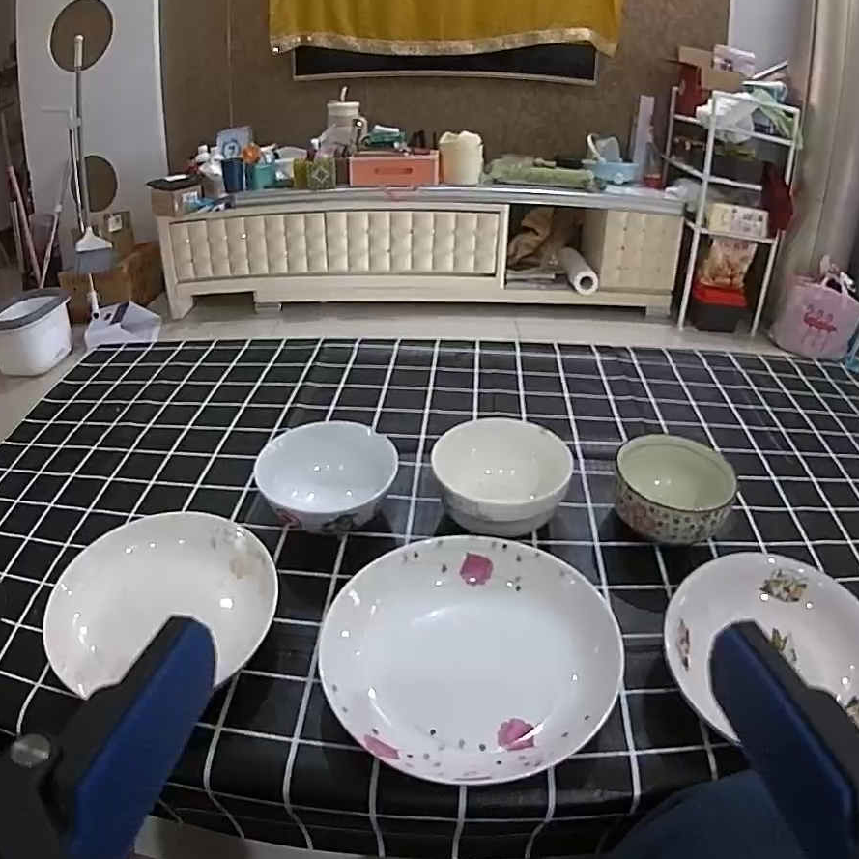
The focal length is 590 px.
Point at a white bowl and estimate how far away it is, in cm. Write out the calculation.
Pixel: (324, 477)
Endpoints: (254, 476), (395, 476)
Size in pixels = 395 - 254 = 141 px
Physical size: about 11.2 cm
Depth = focal length * physical size / size in pixels = 590 * 11.2 / 141 = 46.9 cm
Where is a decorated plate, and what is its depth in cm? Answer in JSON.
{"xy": [469, 661], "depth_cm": 36.3}
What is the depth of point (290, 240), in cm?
171.6
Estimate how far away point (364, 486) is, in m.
0.47
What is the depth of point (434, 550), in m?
0.41
